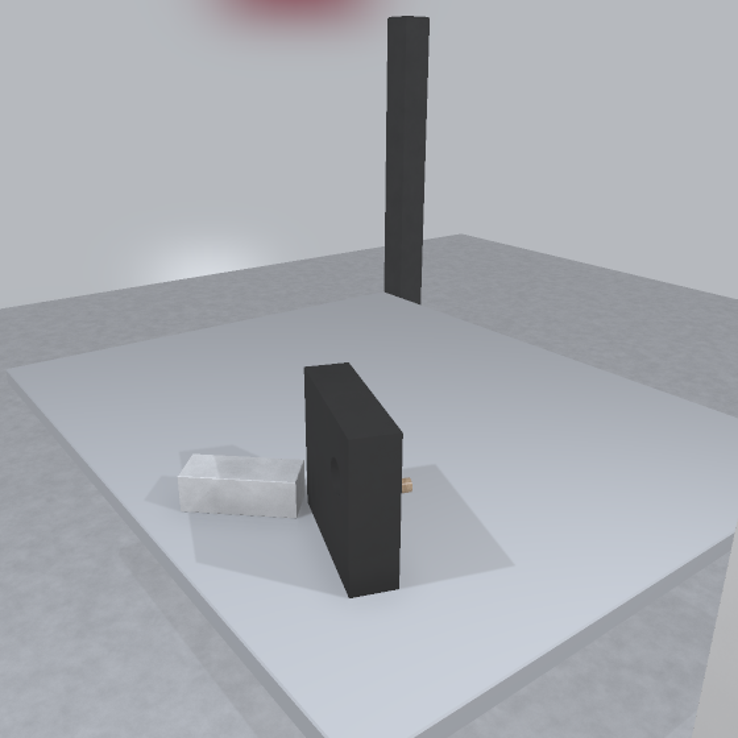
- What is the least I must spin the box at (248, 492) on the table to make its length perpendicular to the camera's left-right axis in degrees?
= 84
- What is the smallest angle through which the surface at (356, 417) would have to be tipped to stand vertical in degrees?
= 90
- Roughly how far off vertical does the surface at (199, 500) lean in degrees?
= 0
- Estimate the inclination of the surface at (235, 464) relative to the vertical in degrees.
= 90
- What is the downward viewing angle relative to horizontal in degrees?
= 22
